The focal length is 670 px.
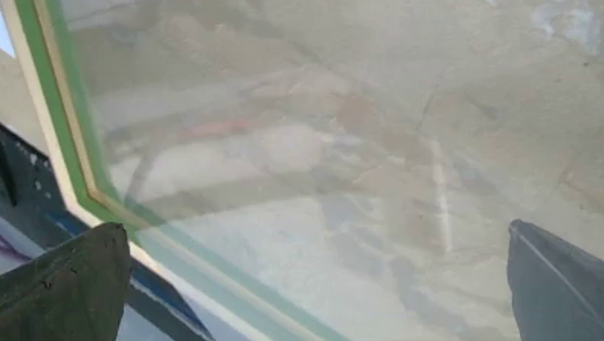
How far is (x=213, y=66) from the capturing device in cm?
26.5

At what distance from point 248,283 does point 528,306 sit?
0.243m

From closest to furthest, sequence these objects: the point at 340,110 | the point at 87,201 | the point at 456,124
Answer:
the point at 456,124
the point at 340,110
the point at 87,201

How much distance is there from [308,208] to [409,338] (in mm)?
74

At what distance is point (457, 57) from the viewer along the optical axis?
18.9cm

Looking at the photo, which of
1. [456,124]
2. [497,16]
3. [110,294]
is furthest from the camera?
[456,124]

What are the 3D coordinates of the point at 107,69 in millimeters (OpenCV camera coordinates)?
(-92, -48, 317)

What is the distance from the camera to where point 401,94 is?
0.212 metres

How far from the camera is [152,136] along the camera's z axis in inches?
13.06

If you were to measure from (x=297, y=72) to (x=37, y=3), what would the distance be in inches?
6.07

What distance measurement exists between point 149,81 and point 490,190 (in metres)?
0.164

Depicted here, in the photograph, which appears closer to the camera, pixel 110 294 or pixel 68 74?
pixel 110 294

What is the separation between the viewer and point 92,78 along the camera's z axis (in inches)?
13.10

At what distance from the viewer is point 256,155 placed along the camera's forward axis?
28.4cm

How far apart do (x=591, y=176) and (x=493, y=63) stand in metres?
0.043

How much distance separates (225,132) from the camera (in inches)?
11.35

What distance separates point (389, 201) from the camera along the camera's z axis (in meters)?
0.248

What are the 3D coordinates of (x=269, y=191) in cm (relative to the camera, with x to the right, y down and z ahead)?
(-1.4, 0.9, 29.5)

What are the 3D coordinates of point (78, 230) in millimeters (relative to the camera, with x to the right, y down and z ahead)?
(-161, 42, 489)

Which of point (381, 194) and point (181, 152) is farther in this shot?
point (181, 152)

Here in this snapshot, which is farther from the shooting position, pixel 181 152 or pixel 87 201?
pixel 87 201

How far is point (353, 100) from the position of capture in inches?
8.92
